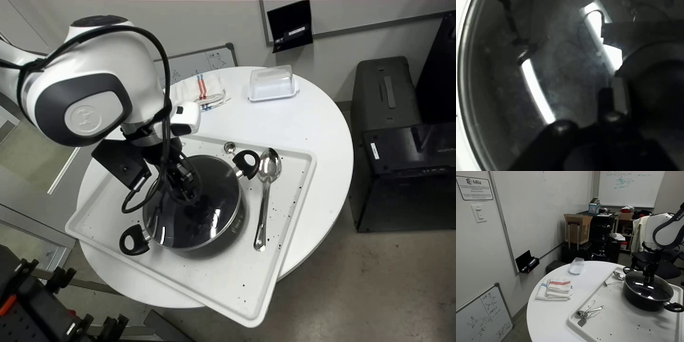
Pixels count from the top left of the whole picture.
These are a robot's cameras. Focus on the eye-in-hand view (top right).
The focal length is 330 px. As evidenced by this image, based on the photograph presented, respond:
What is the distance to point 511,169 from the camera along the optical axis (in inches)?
4.00

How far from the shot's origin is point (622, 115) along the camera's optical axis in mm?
126

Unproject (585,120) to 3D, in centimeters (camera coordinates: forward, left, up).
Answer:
(22.1, -1.1, -2.3)

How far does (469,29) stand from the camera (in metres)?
0.22

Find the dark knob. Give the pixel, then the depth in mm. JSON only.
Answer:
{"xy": [669, 84], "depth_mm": 147}

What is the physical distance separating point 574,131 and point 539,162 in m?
0.02

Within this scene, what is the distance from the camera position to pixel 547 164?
0.10m

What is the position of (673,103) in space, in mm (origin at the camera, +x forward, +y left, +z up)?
(147, -47, -8)

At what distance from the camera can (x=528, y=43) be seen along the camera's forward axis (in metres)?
0.23

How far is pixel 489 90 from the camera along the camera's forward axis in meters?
0.23

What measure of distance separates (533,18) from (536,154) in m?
0.14

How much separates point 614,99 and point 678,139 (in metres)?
0.04

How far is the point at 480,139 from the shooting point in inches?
8.85

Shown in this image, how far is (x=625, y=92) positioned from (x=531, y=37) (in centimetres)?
10.0

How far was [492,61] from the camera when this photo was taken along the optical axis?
8.95 inches
